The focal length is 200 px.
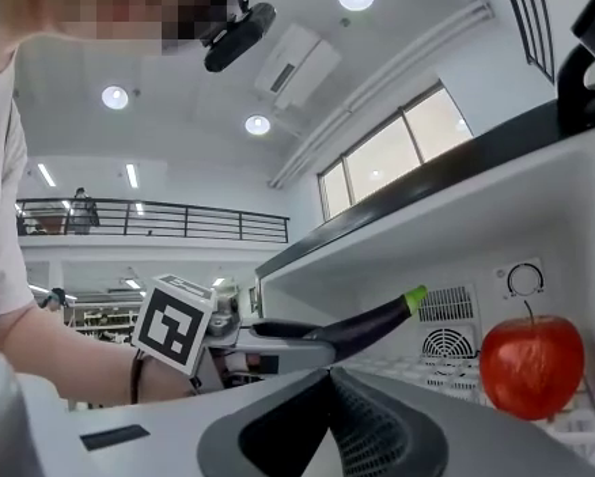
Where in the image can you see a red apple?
[530,363]

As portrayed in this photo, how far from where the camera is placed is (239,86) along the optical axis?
142.14 inches

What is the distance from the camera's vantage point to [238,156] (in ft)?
16.792

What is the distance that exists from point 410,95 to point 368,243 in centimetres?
452.6

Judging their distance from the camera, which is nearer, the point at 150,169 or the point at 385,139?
the point at 385,139

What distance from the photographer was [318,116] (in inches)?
171.55

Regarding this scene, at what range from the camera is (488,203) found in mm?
85

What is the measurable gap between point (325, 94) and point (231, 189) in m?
3.001

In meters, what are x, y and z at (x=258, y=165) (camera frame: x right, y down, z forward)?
(-1.049, -1.958, 5.475)

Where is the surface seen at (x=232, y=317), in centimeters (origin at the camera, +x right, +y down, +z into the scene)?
(-7.2, 8.4, 21.2)

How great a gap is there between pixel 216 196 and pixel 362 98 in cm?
369.8

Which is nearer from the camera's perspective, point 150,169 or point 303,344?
point 303,344

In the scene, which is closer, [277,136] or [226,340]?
[226,340]

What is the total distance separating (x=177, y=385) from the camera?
16.2 centimetres

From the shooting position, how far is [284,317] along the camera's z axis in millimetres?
314

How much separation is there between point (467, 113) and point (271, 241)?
467.5 cm

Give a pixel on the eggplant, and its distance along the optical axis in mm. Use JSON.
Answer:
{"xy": [364, 321], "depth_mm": 192}

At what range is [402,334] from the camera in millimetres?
300

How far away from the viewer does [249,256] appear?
487.1 centimetres
